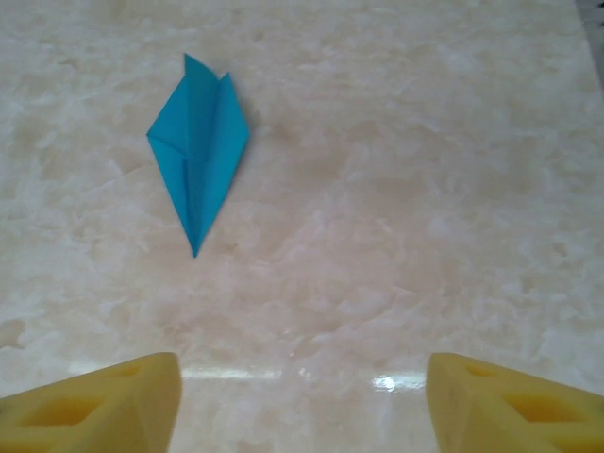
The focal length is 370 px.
estimated depth of the narrow creased cyan-blue paper plane at (198, 136) (centimeters): 36.8
the narrow creased cyan-blue paper plane at (198, 136) side relative to gripper (left/right): left
